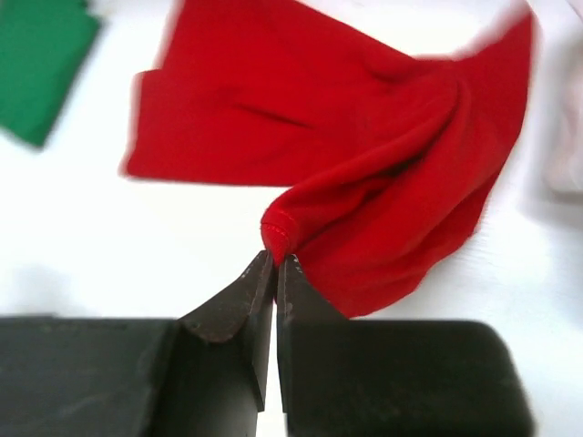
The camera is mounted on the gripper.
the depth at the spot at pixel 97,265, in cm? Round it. About 47 centimetres from the camera.
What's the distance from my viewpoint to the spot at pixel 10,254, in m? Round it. I'd estimate 0.54 metres.
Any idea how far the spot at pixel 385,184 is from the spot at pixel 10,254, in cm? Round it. Somewhere around 56 centimetres.
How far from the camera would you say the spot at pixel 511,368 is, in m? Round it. It's 0.03 metres away.
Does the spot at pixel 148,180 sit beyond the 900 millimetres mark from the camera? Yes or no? No.
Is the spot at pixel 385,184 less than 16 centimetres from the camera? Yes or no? No.
